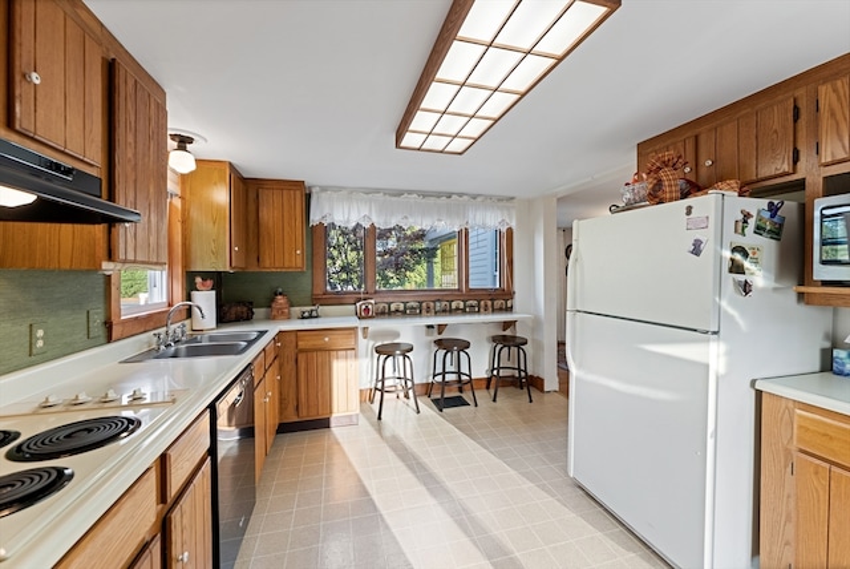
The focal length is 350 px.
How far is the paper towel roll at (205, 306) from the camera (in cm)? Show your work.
Edge pixels: (203, 290), (204, 330)
Real span ≈ 31.6 cm
Span in pixels = sqrt((204 - 203)^2 + (330 - 290)^2) = 40 px
Depth = focal length * real span / span in pixels = 350 * 31.6 / 40 = 276.5 cm
